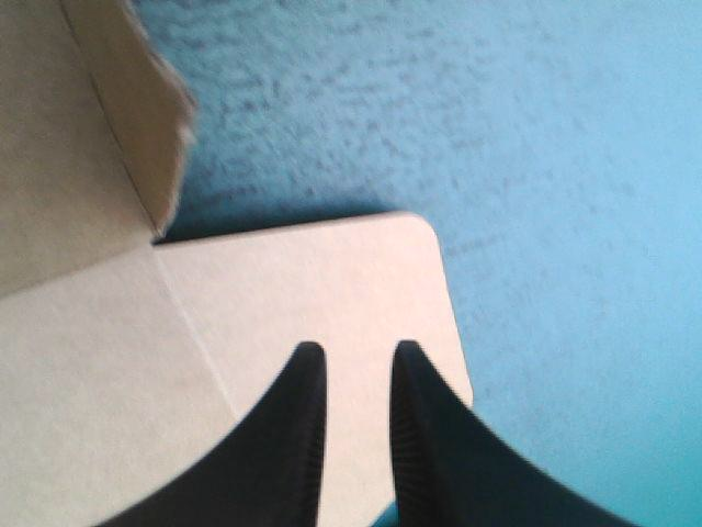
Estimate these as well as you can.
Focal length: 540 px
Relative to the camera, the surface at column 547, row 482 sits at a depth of 0.069 m.
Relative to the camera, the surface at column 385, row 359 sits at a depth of 0.245 m.
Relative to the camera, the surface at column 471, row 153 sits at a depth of 0.234 m.
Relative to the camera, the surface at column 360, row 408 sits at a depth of 0.246 m.
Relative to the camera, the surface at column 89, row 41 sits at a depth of 0.165 m.
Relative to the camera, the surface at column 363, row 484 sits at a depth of 0.260 m.
